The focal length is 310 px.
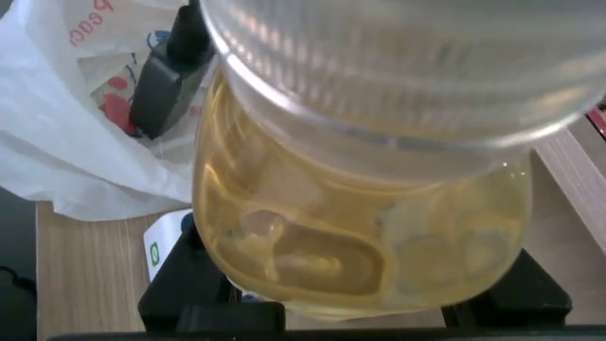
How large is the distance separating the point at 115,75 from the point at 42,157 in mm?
130

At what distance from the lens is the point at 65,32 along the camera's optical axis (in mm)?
242

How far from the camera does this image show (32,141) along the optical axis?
0.744ft

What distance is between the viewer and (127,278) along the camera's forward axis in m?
0.250

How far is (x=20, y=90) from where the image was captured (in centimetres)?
21.3

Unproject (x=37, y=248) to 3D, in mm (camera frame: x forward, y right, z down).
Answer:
(227, -194, 58)

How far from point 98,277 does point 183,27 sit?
0.208m

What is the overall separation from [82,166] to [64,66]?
0.241 ft

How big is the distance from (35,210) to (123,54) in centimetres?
17.4

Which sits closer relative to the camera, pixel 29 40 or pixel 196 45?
pixel 29 40

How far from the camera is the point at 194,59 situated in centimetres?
26.5

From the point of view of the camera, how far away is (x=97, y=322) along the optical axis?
8.86 inches

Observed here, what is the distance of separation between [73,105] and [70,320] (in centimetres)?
15.2

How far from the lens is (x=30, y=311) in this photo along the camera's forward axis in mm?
218

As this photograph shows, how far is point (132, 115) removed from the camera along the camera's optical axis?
30.6 centimetres

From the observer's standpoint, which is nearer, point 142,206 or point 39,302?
point 39,302

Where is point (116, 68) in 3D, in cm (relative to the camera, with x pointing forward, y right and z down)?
(32.3, -19.3, -10.6)

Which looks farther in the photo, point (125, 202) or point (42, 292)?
point (125, 202)

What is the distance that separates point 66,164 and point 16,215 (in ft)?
0.175

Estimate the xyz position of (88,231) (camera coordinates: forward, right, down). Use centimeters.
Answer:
(25.0, -17.2, 5.0)

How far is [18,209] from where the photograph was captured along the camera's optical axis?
0.775ft
